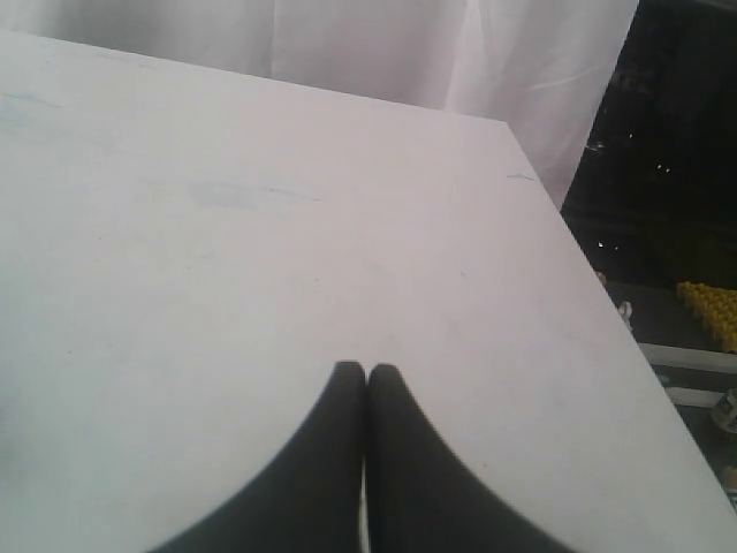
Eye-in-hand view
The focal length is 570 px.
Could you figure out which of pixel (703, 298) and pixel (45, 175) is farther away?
pixel (703, 298)
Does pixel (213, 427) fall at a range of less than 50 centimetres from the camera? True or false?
true
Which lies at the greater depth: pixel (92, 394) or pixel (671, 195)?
pixel (671, 195)
